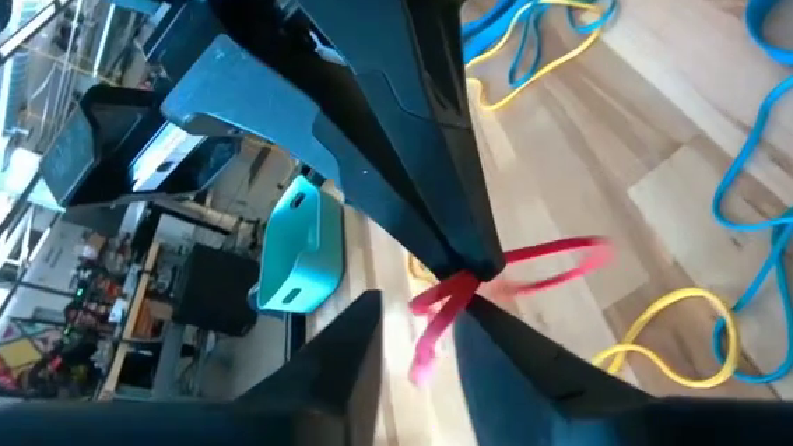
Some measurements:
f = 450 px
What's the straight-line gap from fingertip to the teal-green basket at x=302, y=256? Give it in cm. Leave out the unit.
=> 36.4
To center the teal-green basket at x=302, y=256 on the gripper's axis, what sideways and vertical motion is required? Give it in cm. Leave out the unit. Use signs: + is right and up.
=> (-9.2, -12.5)
